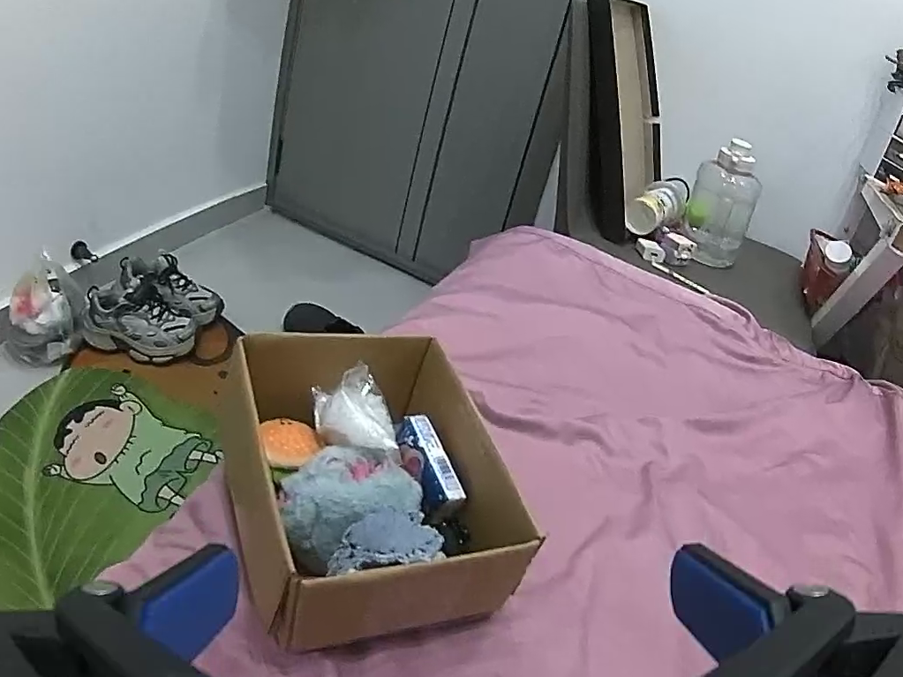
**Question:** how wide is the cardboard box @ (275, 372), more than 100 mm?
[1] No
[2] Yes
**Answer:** [2]

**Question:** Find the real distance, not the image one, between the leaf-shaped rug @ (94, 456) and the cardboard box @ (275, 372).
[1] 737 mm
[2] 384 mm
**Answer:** [1]

